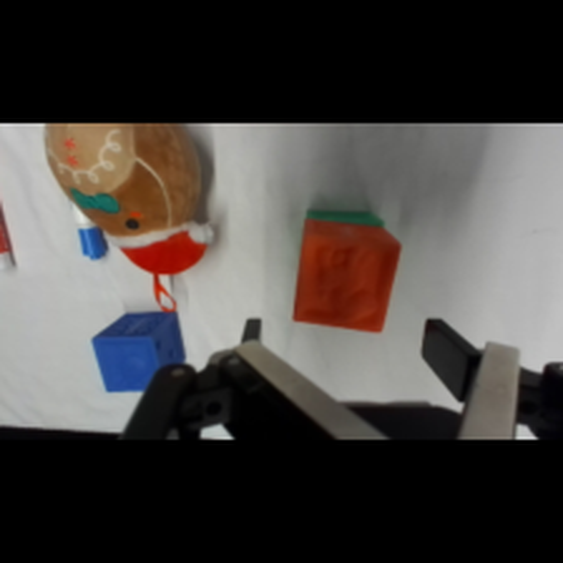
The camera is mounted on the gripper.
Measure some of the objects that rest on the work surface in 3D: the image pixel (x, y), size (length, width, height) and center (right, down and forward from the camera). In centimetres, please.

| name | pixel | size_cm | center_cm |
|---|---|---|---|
| brown plush toy | [139, 184] | [10.1, 8.3, 7.8] | [-9.6, -5.6, 22.7] |

